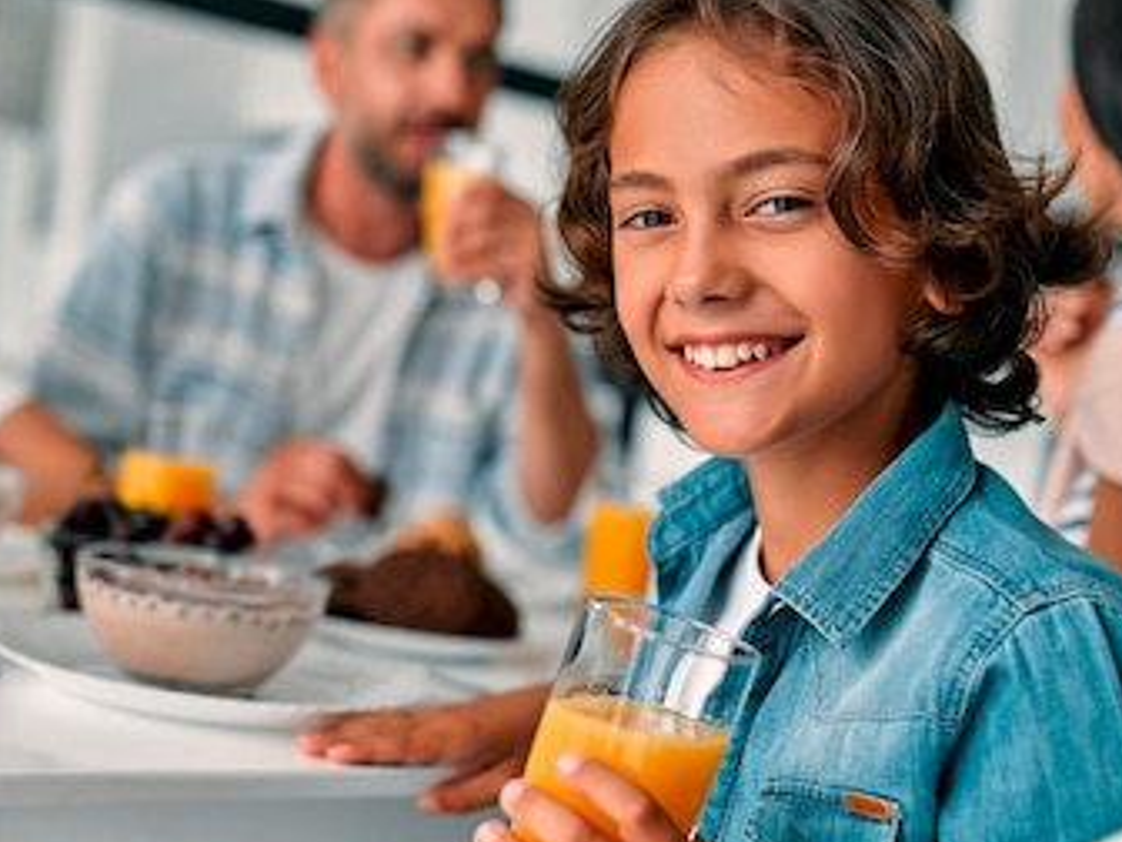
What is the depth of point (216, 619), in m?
1.278
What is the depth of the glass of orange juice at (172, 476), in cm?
189.8
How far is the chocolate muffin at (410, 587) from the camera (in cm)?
159.0
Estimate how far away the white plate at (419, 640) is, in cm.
156.2
